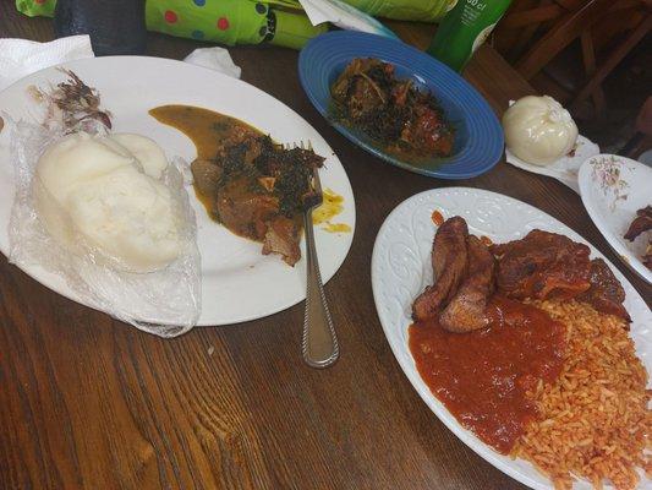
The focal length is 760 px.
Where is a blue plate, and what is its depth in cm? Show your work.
Pixel: (426, 77)
Endpoints: (306, 45), (502, 153)
Size in pixels = √((502 − 306)² + (153 − 45)²) = 224 px
Actual size ≈ 23.1 cm
Distance = focal length × actual size / size in pixels = 760 × 23.1 / 224 = 78.4 cm
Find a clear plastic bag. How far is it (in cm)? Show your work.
Pixel: (92, 263)
Endpoints: (11, 156), (195, 320)
Size in pixels = √((195 − 11)² + (320 − 156)²) = 246 px
Actual size ≈ 17.6 cm
Distance = focal length × actual size / size in pixels = 760 × 17.6 / 246 = 54.4 cm
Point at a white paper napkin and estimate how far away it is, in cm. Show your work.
Pixel: (214, 60)
Endpoints: (188, 54), (241, 70)
Size in pixels = √((241 − 188)² + (70 − 54)²) = 55 px
Actual size ≈ 5.4 cm
Distance = focal length × actual size / size in pixels = 760 × 5.4 / 55 = 74.6 cm
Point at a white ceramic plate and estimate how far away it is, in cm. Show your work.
Pixel: (618, 203)
Endpoints: (604, 154), (650, 283)
Size in pixels = √((650 − 604)² + (283 − 154)²) = 137 px
Actual size ≈ 14.8 cm
Distance = focal length × actual size / size in pixels = 760 × 14.8 / 137 = 82.1 cm
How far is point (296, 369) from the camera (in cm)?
57.4
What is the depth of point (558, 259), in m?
0.665
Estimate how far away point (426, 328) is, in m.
0.609
